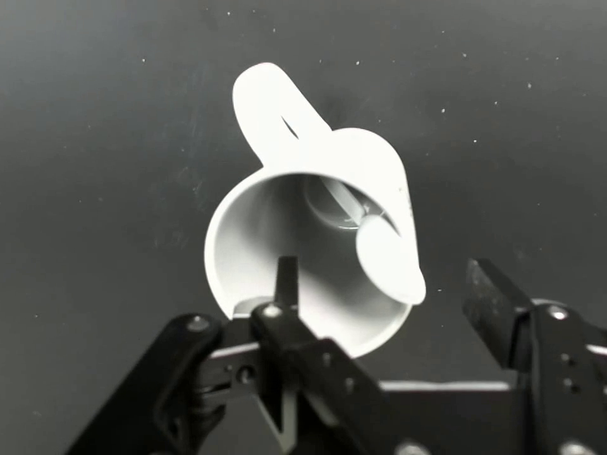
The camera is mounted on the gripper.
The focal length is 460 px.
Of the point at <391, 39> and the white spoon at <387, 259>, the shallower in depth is the white spoon at <387, 259>.
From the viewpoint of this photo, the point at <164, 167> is 32.6 cm away.
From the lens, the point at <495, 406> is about 9.1 cm away.
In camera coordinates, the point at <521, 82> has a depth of 25.8 cm.
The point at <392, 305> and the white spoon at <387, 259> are 2.3 cm apart.
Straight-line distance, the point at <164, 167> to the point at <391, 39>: 17.2 cm.
